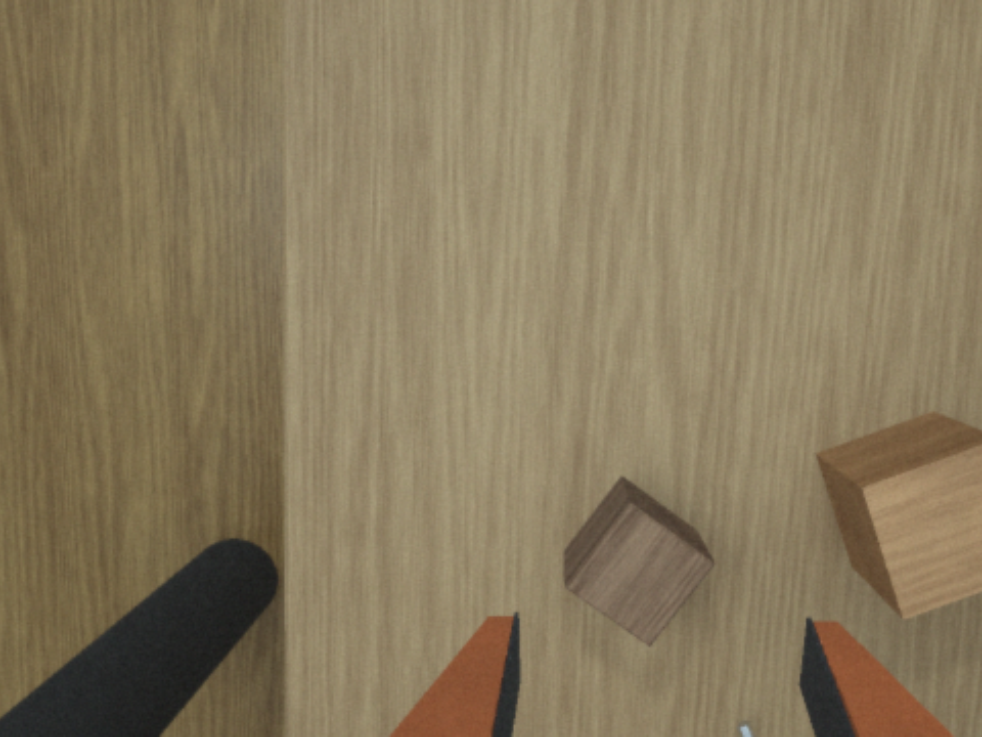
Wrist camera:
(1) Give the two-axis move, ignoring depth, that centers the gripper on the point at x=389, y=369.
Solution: 0.079 m to the left / 0.005 m up.
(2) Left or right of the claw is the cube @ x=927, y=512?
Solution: Right.
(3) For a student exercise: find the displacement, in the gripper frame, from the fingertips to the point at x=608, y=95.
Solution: 0.010 m to the left / 0.088 m up / 0.152 m forward.
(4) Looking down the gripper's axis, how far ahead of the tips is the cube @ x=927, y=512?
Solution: 0.092 m.
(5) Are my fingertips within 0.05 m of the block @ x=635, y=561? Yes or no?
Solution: No.
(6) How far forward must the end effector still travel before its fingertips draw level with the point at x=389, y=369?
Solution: 0.130 m.
